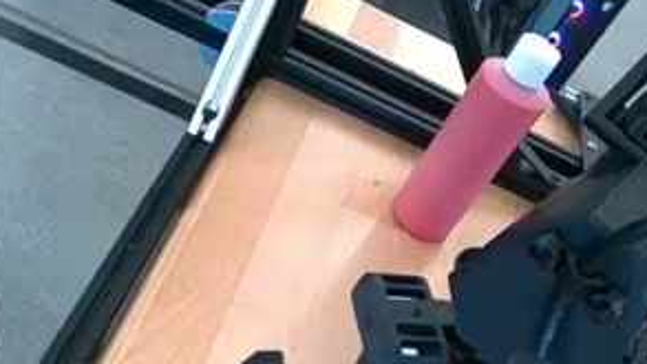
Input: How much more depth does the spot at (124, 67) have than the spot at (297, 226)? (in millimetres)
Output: roughly 1336 mm
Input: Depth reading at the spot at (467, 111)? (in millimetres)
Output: roughly 473 mm
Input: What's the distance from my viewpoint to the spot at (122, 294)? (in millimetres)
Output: roughly 404 mm
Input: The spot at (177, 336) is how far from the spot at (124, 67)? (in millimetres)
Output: roughly 1533 mm
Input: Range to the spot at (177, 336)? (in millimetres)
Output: roughly 400 mm
